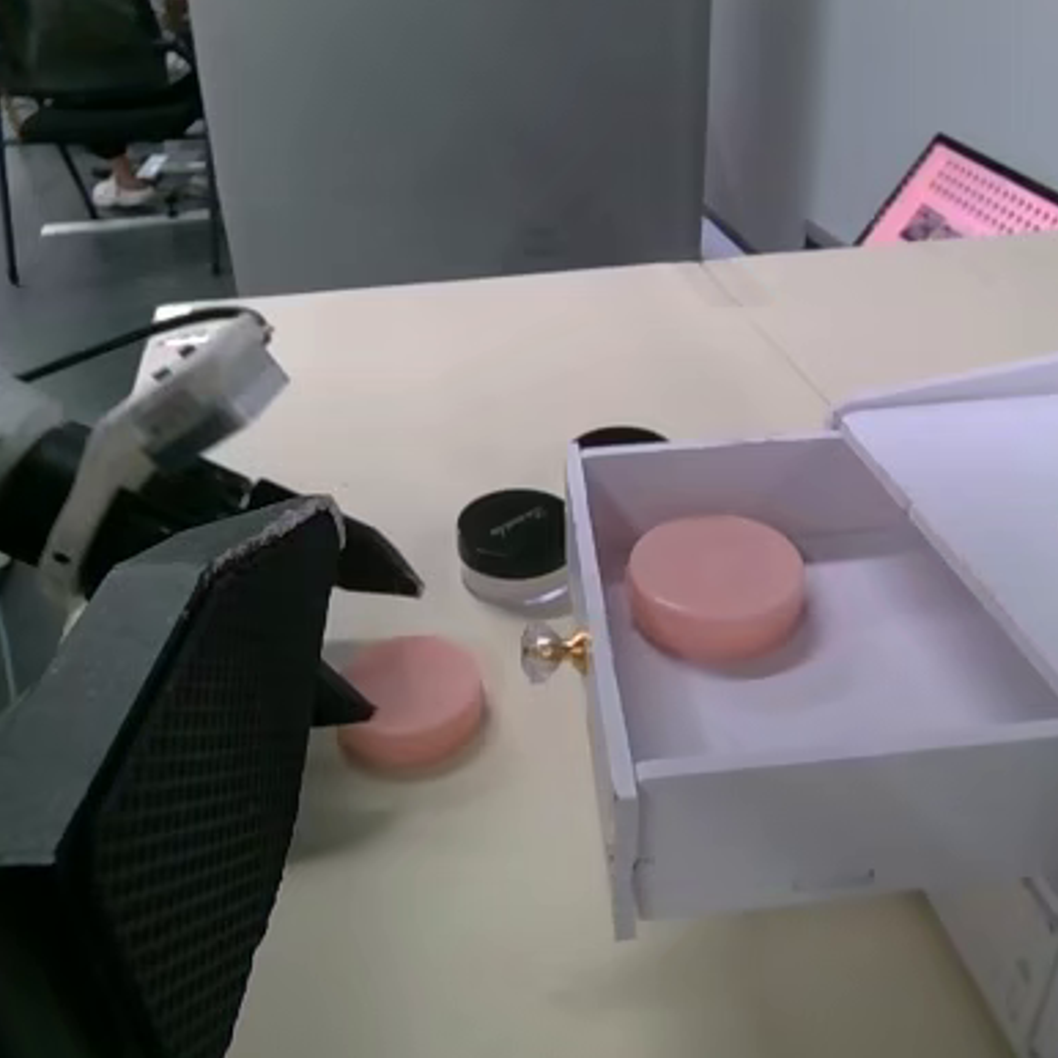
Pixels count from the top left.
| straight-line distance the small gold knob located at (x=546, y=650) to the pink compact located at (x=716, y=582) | 2 inches. |
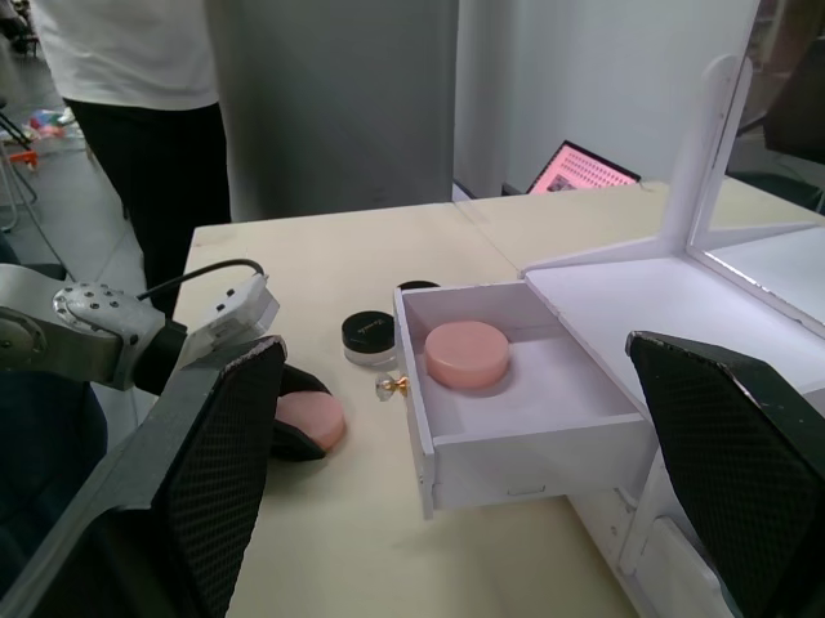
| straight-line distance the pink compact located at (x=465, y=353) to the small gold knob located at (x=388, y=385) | 2 inches. |
